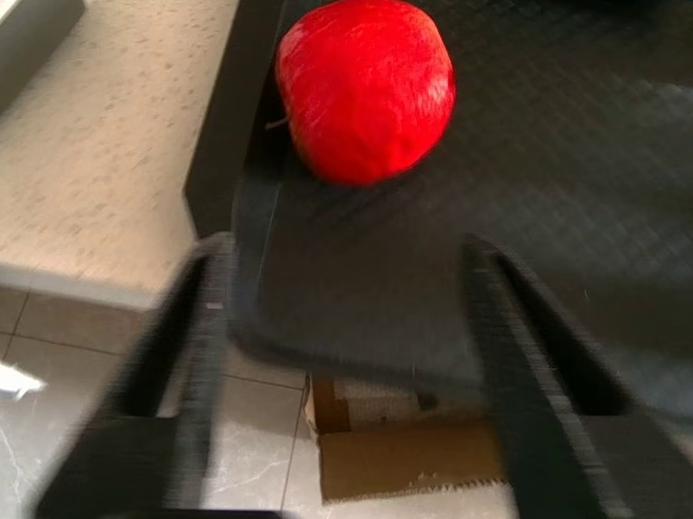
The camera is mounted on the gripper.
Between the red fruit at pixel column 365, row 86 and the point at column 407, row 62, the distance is 2.0 centimetres.
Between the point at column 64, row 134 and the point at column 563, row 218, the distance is 26.5 centimetres.
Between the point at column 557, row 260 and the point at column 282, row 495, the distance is 89.3 centimetres.
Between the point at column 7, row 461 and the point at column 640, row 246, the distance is 115.1 centimetres.
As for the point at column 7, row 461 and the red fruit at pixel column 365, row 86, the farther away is the point at column 7, row 461.
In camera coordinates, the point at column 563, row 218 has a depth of 28.0 centimetres.
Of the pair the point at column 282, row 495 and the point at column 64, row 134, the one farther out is the point at column 282, row 495.
